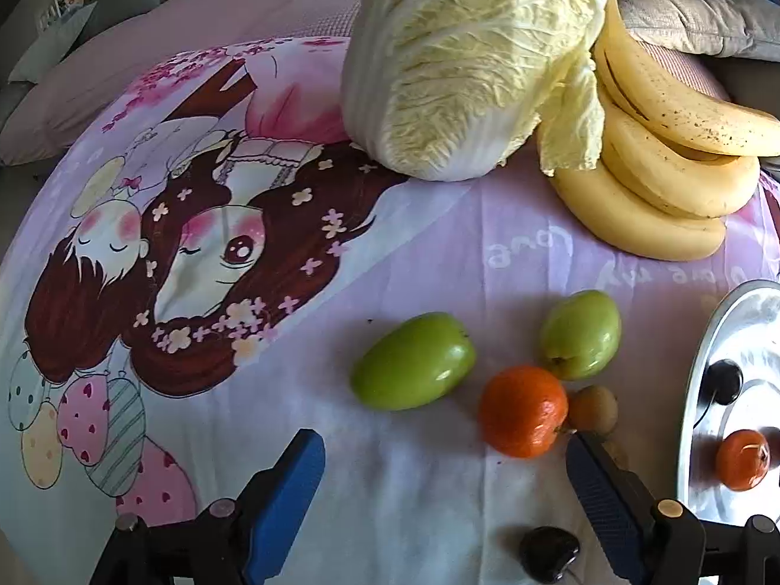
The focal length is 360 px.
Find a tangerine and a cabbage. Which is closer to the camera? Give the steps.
Tangerine: at (521, 408), depth ≈ 13.7 cm
Cabbage: at (475, 32), depth ≈ 9.2 cm
Compare the depths: 9.2 < 13.7
Answer: cabbage
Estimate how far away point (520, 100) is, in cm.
12.4
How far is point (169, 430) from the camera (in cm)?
14.6
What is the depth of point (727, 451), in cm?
14.8
